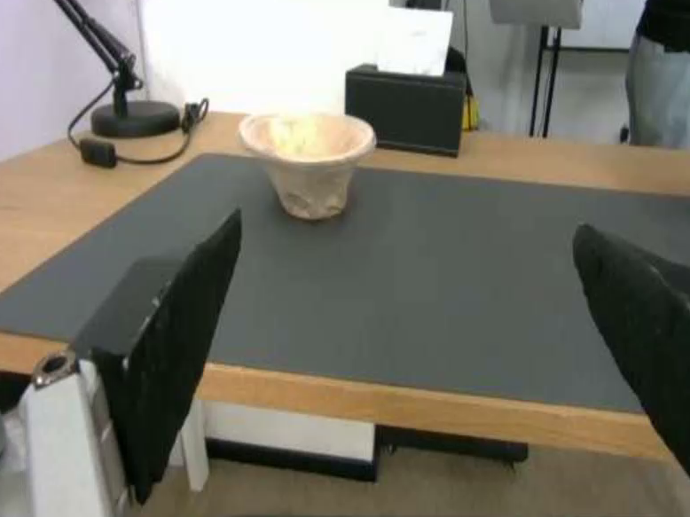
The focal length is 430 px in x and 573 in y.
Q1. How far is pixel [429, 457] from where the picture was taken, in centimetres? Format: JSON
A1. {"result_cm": 131.8}

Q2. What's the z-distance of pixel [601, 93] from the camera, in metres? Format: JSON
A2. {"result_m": 2.783}

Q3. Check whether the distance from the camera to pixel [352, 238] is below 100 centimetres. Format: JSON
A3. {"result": true}

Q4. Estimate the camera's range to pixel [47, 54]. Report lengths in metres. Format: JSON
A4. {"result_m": 0.953}

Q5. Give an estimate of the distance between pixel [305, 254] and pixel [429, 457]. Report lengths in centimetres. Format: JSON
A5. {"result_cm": 103.8}

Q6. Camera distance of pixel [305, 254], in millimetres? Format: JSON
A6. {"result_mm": 434}

